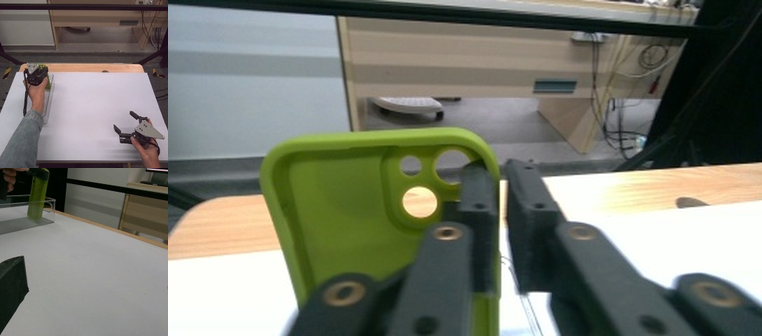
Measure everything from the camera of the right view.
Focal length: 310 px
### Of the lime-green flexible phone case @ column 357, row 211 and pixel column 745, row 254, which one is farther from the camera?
pixel column 745, row 254

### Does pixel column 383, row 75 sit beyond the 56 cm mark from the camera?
yes

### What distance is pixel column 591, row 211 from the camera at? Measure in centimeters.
34.6

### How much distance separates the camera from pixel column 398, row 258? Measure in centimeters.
13.7

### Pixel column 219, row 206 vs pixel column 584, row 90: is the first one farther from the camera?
no

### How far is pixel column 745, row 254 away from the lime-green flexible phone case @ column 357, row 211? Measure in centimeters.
35.4

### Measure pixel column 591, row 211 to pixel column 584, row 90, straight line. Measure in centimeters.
128.9

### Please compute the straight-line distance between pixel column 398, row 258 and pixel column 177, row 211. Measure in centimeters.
141.0

